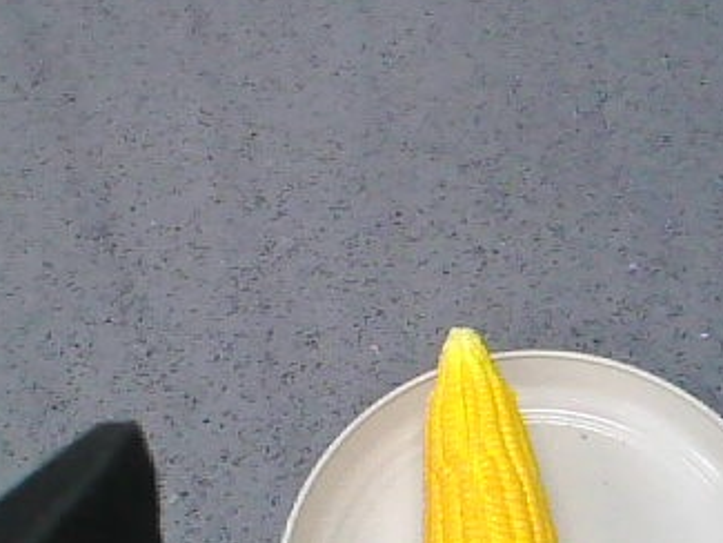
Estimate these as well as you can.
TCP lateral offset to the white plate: 2.9 inches right
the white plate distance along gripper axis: 10.1 inches
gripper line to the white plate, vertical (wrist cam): 8.1 inches down
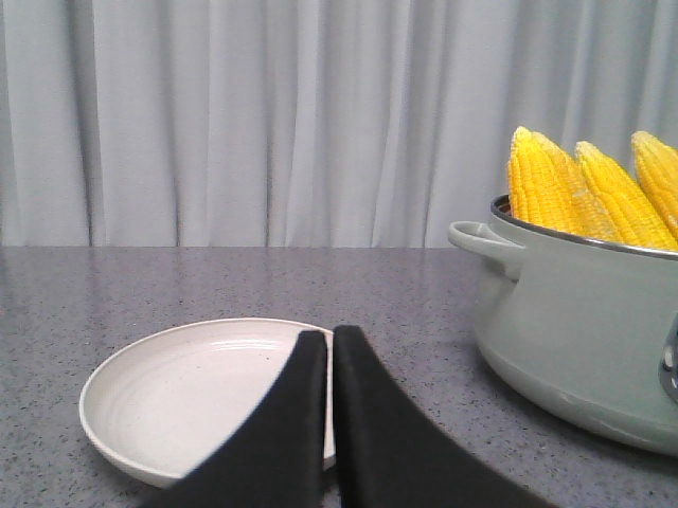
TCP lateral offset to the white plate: 4.3 inches left
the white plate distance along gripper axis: 7.4 inches
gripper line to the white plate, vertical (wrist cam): 6.6 inches down
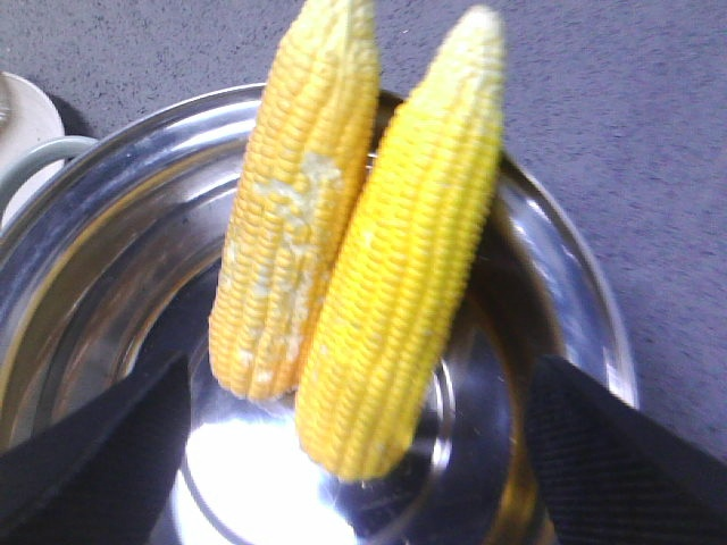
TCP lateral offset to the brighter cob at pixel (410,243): 0.6 inches right
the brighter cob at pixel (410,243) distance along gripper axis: 3.0 inches
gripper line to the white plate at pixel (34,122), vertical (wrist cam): 0.5 inches up
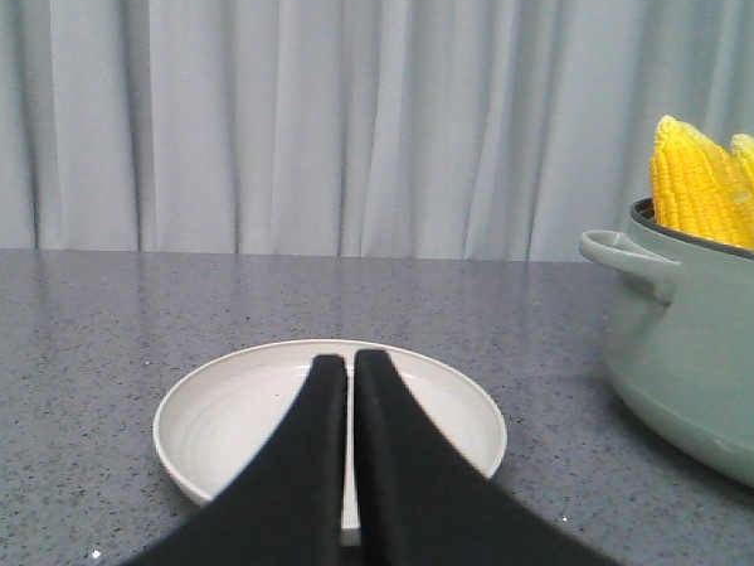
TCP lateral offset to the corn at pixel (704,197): 8.9 inches right
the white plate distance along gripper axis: 8.6 inches
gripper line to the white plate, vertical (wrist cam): 6.7 inches down
